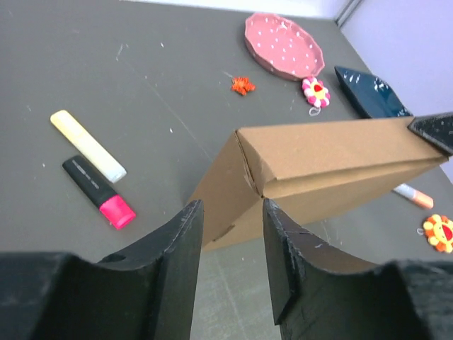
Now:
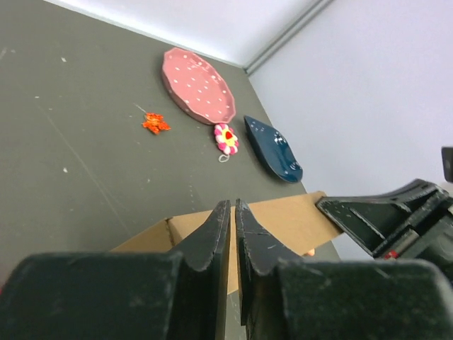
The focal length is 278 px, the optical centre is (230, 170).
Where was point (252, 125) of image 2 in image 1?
[345, 75]
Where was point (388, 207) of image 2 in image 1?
moved
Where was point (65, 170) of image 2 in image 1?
[171, 130]
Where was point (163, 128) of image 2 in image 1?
[250, 89]
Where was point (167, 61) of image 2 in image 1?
[249, 28]
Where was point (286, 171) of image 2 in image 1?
hidden
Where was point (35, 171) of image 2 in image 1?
[150, 132]
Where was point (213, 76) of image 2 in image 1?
[298, 34]
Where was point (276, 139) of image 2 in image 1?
[376, 86]
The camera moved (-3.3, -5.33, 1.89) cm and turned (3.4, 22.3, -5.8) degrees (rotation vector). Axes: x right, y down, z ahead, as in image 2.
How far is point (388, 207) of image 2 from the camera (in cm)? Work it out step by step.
Same point in image 1: it moved, so can't triangulate
Depth by eye ≈ 29.8 cm
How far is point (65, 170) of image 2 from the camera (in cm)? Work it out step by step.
Same point in image 1: (171, 130)
Lens distortion: small
Without the rotation = (171, 130) rotated by (-3.4, -22.3, 5.8) degrees = (47, 128)
Disparity in y = 128 - 170 = -42 px
Pixels from centre = 128 - 170 = -42 px
Depth = (focal length · move down - pixels from centre · move ahead) / disparity = (278 · (-5.33) - (-42) · 1.89) / (-42) = (-1481.74 - (-79.38)) / (-42) = -1402.36 / (-42) = 33.4 cm
